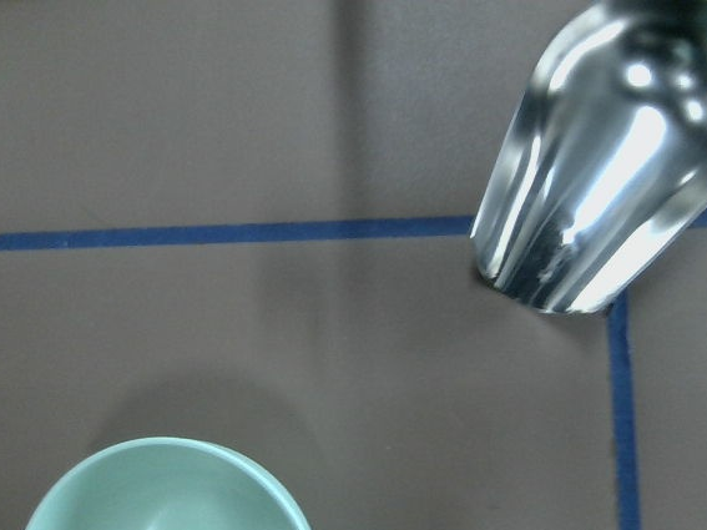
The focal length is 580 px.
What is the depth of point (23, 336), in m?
0.32
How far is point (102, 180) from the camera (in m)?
0.32
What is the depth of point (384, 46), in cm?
30.4
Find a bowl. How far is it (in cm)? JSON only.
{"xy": [165, 518], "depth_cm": 29.5}
